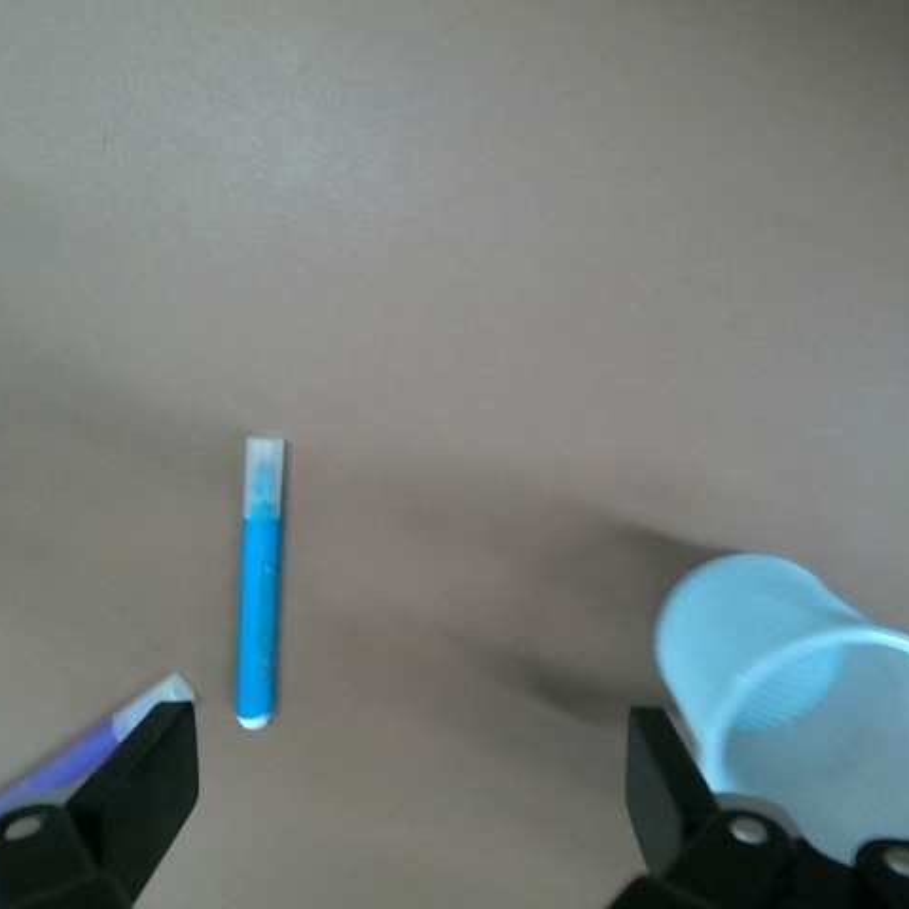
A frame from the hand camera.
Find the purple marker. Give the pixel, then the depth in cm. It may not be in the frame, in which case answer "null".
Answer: <67, 769>, 33.6 centimeters
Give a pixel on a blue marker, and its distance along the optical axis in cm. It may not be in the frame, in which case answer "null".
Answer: <258, 584>, 31.8 centimeters
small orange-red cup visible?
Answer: No.
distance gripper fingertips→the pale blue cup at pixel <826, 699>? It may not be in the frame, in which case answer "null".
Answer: Approximately 22.6 centimeters.
